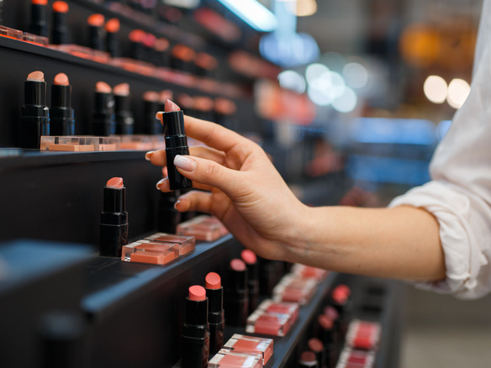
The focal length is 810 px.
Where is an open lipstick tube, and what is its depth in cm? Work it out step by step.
Pixel: (113, 218)
Edge pixels: (111, 256), (116, 177)
Apparent size = sqrt((116 - 111)^2 + (256 - 177)^2) = 79 px
Physical size: about 7.0 cm
Depth = focal length * physical size / apparent size = 810 * 7.0 / 79 = 71.8 cm
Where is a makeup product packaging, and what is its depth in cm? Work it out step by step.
Pixel: (175, 144)
Edge pixels: (171, 101), (178, 189)
Apparent size = sqrt((178 - 171)^2 + (189 - 101)^2) = 88 px
Physical size: about 7.9 cm
Depth = focal length * physical size / apparent size = 810 * 7.9 / 88 = 72.7 cm
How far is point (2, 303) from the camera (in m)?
0.49
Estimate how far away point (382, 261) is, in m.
0.83
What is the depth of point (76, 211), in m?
0.71
